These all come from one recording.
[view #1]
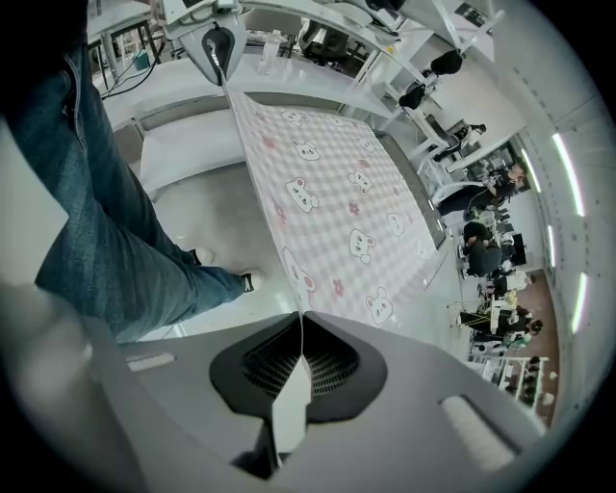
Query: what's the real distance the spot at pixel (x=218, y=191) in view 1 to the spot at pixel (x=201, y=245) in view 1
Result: 15.3 inches
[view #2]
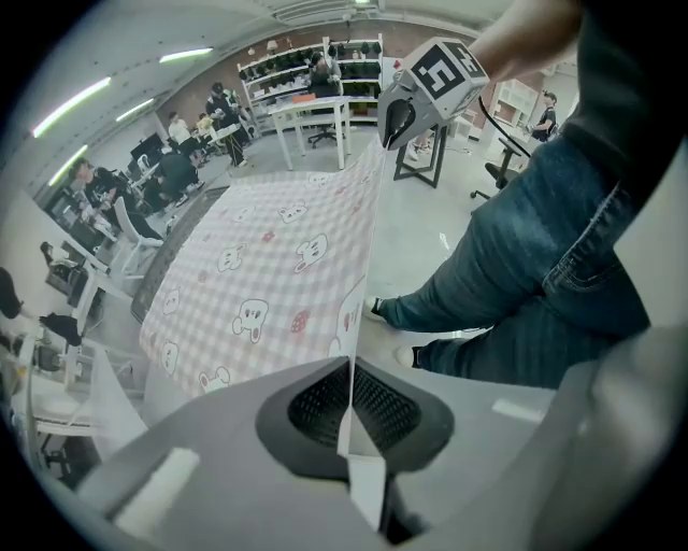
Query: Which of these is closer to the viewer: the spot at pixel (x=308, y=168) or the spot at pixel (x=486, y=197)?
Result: The spot at pixel (x=486, y=197)
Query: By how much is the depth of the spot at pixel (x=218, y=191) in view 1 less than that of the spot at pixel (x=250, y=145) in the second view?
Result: 76.0 inches
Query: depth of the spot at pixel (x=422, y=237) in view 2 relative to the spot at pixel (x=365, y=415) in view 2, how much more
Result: 43.4 inches
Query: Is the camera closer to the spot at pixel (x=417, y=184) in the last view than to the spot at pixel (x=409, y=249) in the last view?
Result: No
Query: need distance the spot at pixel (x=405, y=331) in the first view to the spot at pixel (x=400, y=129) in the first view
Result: 138.7 inches
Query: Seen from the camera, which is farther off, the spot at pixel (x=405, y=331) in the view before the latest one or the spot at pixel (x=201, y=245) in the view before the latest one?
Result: The spot at pixel (x=405, y=331) in the view before the latest one
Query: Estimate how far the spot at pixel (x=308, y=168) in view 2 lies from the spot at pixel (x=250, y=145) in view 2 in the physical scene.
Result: 102.1 inches
